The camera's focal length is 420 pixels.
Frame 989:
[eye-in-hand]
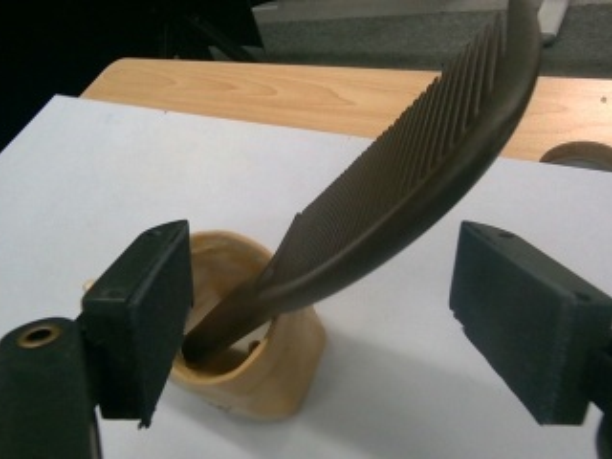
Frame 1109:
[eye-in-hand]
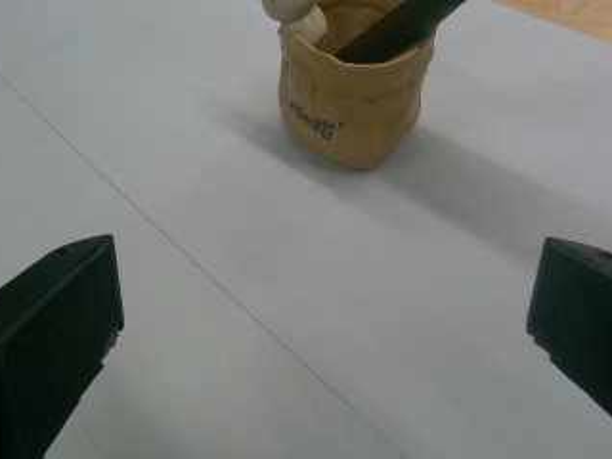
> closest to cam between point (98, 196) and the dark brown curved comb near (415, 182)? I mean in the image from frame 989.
dark brown curved comb near (415, 182)
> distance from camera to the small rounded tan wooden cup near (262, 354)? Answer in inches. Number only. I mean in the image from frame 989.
6.1
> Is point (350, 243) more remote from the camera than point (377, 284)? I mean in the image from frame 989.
No.
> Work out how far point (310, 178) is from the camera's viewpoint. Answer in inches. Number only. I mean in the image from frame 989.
11.7
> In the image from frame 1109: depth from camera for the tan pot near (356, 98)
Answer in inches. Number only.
8.0
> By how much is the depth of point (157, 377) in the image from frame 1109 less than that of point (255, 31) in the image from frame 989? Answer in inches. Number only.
45.7
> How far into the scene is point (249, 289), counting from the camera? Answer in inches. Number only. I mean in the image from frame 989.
5.7
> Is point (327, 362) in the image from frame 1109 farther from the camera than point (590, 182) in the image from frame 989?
No.
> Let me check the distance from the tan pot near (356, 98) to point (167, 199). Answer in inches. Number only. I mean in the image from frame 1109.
5.1
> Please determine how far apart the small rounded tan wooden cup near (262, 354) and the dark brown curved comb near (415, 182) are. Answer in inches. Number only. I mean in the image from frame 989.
4.0
